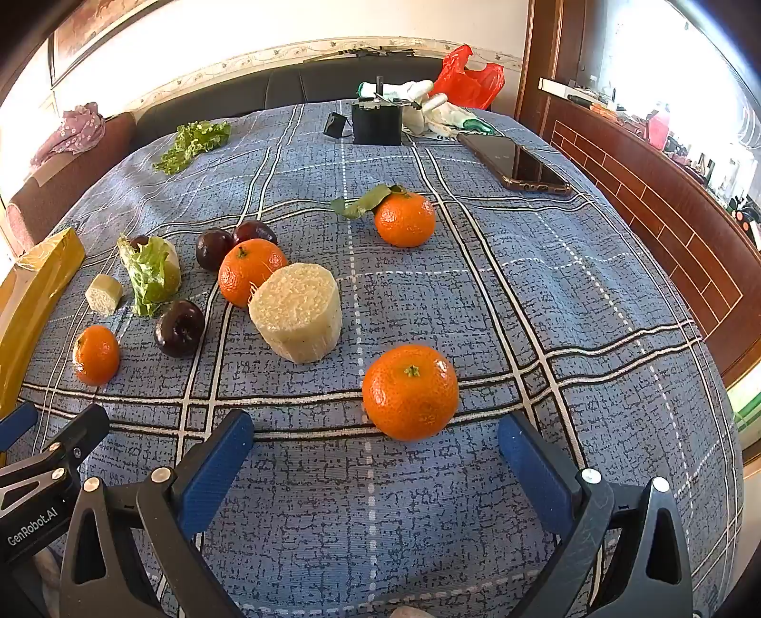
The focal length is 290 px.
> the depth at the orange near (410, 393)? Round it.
9 centimetres
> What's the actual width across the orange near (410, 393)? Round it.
3 centimetres
